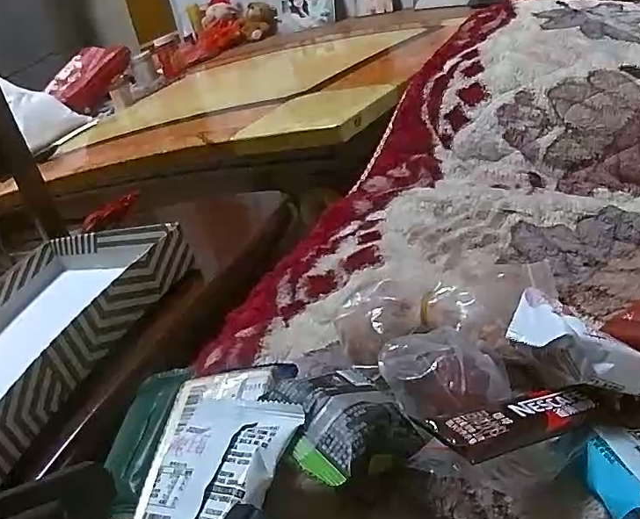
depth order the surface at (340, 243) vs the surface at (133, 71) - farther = the surface at (133, 71)
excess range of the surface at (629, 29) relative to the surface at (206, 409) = 23cm
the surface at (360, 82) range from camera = 77cm
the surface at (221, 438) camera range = 20cm
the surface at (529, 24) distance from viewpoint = 53cm
